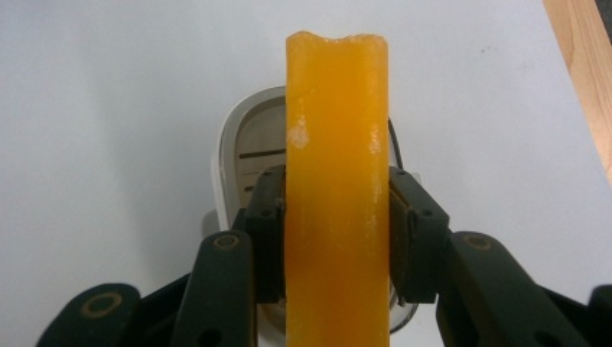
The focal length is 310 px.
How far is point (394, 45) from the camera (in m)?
0.206
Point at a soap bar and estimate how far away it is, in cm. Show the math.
Pixel: (337, 184)
Edges: (286, 189), (387, 189)
Apparent size = 387 − 286 = 101 px
Actual size ≈ 2.8 cm
Depth = focal length × actual size ÷ apparent size = 310 × 2.8 ÷ 101 = 8.6 cm
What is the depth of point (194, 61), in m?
0.195
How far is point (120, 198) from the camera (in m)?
0.185
